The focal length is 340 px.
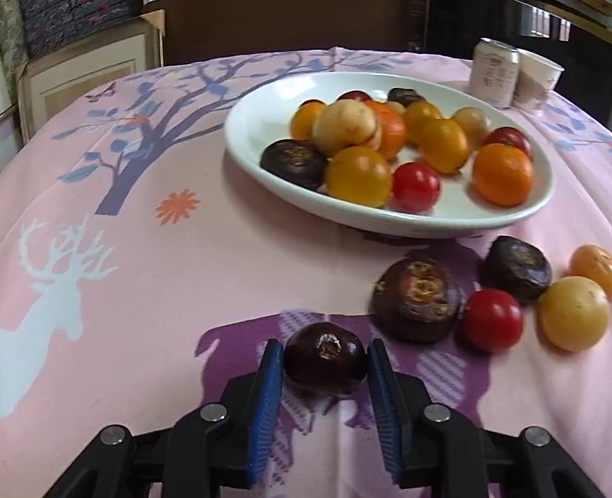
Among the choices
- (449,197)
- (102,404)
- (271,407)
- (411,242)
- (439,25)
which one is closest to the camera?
(271,407)

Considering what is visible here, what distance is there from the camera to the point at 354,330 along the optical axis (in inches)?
5.90

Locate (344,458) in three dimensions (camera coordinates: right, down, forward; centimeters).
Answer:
(1.4, 7.9, 10.9)

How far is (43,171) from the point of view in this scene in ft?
0.854

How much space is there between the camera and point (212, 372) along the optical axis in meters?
0.135

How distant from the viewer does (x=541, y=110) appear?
0.358 metres

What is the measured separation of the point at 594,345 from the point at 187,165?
0.307 metres

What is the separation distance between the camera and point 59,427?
0.354 ft

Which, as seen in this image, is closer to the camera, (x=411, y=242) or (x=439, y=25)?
(x=411, y=242)

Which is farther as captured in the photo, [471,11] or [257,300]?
[471,11]

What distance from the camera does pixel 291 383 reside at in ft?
0.433

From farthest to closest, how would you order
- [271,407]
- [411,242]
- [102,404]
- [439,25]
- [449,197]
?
[439,25] > [449,197] > [411,242] > [102,404] > [271,407]

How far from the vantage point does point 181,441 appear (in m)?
0.064

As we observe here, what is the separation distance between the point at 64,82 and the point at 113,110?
879 mm

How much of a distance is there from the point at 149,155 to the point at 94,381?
0.681ft

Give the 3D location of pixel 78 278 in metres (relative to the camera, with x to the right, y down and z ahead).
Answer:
(-0.141, 0.016, 0.172)

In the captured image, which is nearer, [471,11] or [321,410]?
[321,410]

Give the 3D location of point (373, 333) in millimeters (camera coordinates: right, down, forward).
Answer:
(31, 38, 149)

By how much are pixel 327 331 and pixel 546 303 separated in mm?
117

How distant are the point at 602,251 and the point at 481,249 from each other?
84 millimetres

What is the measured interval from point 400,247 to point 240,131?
5.41 inches

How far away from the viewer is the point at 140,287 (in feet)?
0.552

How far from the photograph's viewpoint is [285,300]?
6.38 inches
